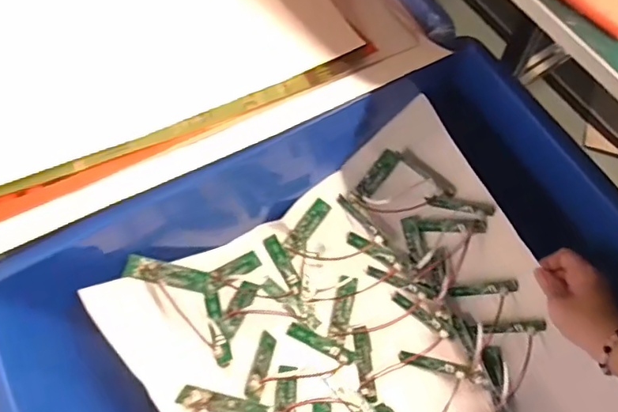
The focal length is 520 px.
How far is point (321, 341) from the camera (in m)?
0.575
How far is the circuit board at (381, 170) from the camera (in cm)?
59.9
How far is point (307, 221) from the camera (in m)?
0.610
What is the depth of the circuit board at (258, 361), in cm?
51.9
